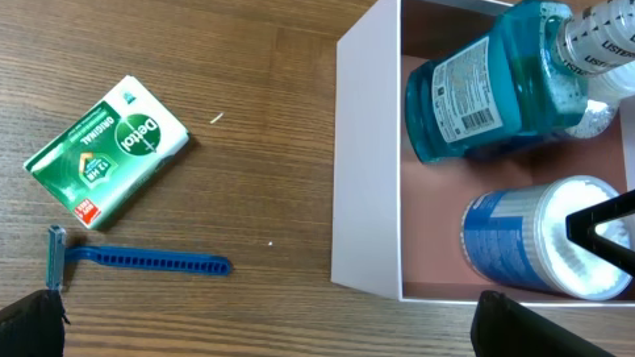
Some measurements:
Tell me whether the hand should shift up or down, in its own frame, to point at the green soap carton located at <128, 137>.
Down
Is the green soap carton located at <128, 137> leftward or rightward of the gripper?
Left
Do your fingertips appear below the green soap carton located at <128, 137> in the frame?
Yes
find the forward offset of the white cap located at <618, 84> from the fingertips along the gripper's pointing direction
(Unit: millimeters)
161 mm
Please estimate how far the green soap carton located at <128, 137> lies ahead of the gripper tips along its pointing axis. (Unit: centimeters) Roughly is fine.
17 cm
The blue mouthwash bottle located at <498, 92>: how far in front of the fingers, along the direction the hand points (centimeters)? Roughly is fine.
17 cm
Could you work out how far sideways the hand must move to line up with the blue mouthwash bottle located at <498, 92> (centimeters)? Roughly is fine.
14 cm to the right
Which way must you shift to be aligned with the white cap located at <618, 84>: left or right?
Right
